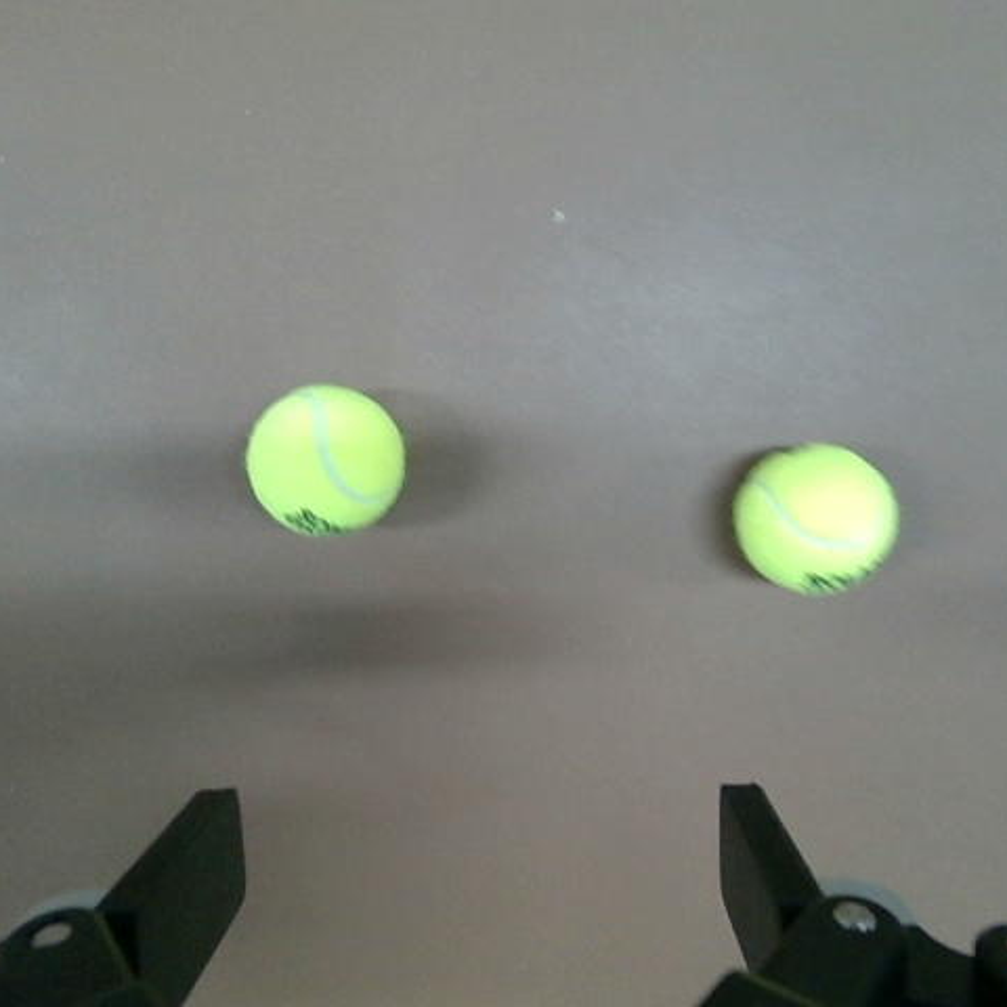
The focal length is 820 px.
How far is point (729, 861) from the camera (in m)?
0.140
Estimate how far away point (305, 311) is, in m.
0.388
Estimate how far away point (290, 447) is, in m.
0.341
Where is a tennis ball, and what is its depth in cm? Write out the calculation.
Pixel: (324, 450)
Endpoints: (246, 461), (403, 461)
Size in pixels = 403 - 246 = 157 px
Actual size: about 6.7 cm
Distance = focal length * actual size / size in pixels = 820 * 6.7 / 157 = 35.0 cm
